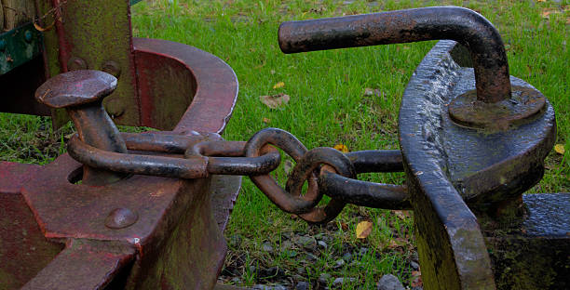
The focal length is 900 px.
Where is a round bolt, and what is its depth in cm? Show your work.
Pixel: (87, 113)
Endpoints: (69, 72), (115, 180)
Size in the image = √((115 − 69)² + (180 − 72)²) = 117 px
Physical size ≈ 11.6 cm
Depth = focal length × physical size / size in the image = 900 × 11.6 / 117 = 89.2 cm
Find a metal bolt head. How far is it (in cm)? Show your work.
Pixel: (75, 88)
Endpoints: (35, 96), (115, 81)
Size in the image = √((115 − 35)² + (96 − 81)²) = 81 px
Physical size ≈ 7.9 cm
Depth = focal length × physical size / size in the image = 900 × 7.9 / 81 = 87.8 cm
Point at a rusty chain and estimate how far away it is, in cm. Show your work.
Pixel: (258, 167)
Endpoints: (68, 145), (403, 187)
Size in the image = √((403 − 68)² + (187 − 145)²) = 338 px
Physical size ≈ 33.5 cm
Depth = focal length × physical size / size in the image = 900 × 33.5 / 338 = 89.2 cm
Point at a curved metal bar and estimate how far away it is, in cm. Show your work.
Pixel: (411, 32)
Endpoints: (282, 23), (504, 51)
Size in the image = √((504 − 282)² + (51 − 23)²) = 224 px
Physical size ≈ 20.2 cm
Depth = focal length × physical size / size in the image = 900 × 20.2 / 224 = 81.2 cm
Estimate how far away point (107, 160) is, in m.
0.857
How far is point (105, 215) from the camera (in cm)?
82.8
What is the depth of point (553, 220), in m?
0.869
